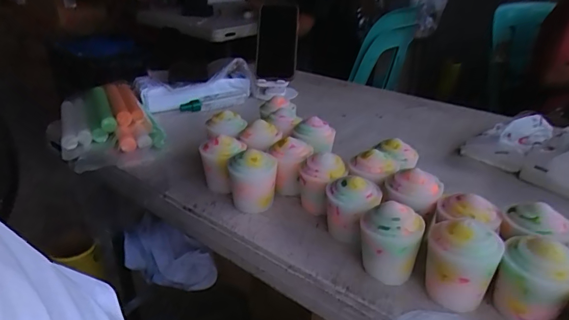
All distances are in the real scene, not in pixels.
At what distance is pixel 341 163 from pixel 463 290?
0.185 meters

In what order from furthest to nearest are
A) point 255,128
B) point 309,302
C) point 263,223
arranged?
point 255,128 → point 263,223 → point 309,302

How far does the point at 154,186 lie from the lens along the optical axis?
1.788ft

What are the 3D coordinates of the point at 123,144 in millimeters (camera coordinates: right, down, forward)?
(-246, -23, 619)

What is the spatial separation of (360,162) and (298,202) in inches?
3.75

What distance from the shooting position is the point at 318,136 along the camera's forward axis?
1.761 ft

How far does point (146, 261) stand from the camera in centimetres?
87.7

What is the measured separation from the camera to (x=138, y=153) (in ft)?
2.005

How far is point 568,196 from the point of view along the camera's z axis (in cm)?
52.7

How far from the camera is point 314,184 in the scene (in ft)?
1.492

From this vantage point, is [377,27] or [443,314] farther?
[377,27]

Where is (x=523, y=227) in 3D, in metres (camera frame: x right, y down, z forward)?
(0.217, 0.061, 0.369)

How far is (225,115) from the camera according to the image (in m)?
0.558

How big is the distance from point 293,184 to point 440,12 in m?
1.942

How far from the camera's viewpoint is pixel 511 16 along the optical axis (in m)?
1.545

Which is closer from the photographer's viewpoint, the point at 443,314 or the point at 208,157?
the point at 443,314

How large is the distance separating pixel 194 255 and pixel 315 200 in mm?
488

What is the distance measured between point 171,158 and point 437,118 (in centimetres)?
50.1

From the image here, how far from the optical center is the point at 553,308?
32.2cm

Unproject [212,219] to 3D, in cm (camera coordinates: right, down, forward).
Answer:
(-8.5, 7.1, 48.0)

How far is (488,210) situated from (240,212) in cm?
26.6

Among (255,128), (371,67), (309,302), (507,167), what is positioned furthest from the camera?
(371,67)

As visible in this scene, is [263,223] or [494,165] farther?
[494,165]
